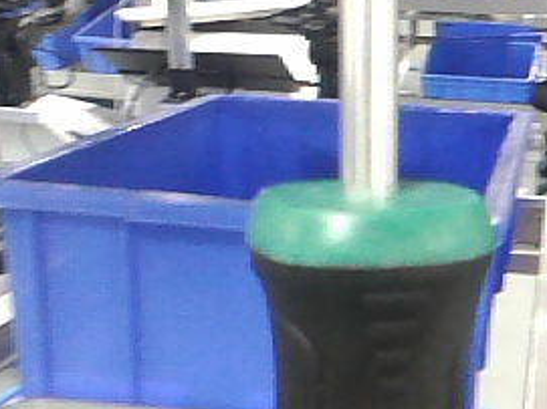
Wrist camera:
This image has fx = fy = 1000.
pixel (430, 111) depth from viewpoint (inches) = 40.1
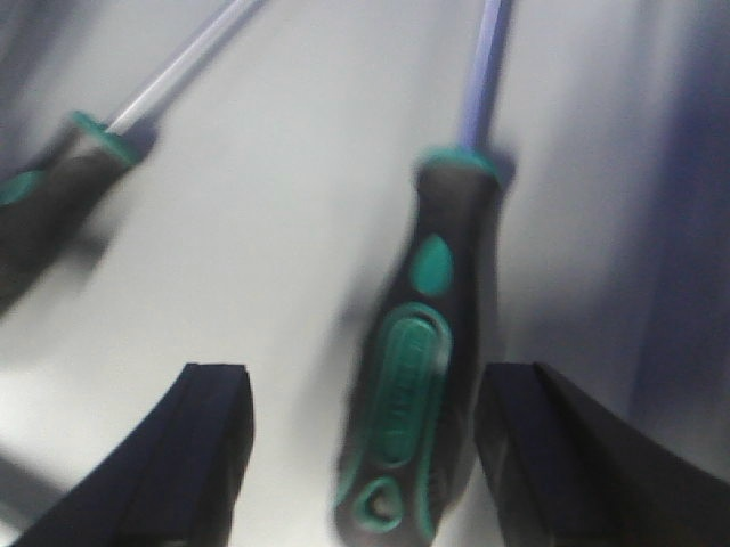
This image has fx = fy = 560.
pixel (608, 276) depth from viewpoint (inches) = 6.7
